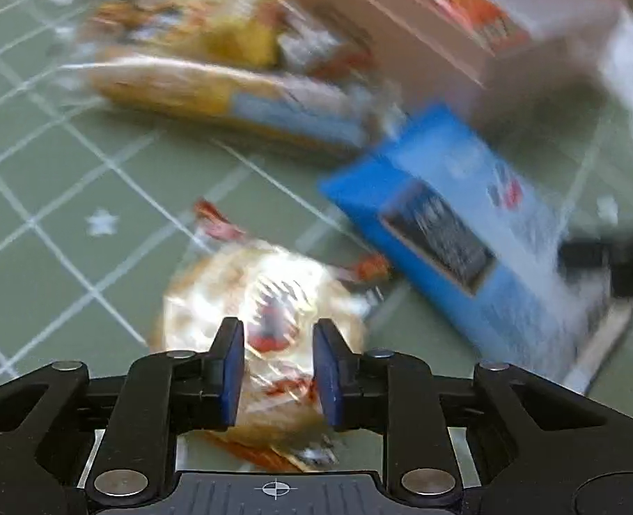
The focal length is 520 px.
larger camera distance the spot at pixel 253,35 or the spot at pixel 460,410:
The spot at pixel 253,35
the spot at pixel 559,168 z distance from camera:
28.9 cm
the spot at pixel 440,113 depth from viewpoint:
25.7 cm
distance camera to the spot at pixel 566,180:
28.4 cm
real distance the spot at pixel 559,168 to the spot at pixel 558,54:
7.0 cm
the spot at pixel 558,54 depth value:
27.8 cm
